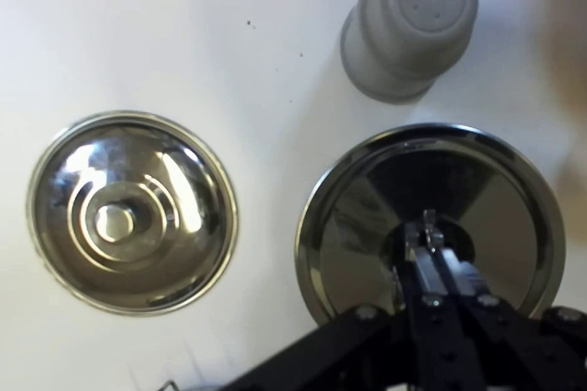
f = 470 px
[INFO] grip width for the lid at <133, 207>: 9.1 centimeters.
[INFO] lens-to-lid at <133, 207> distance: 20.4 centimeters.
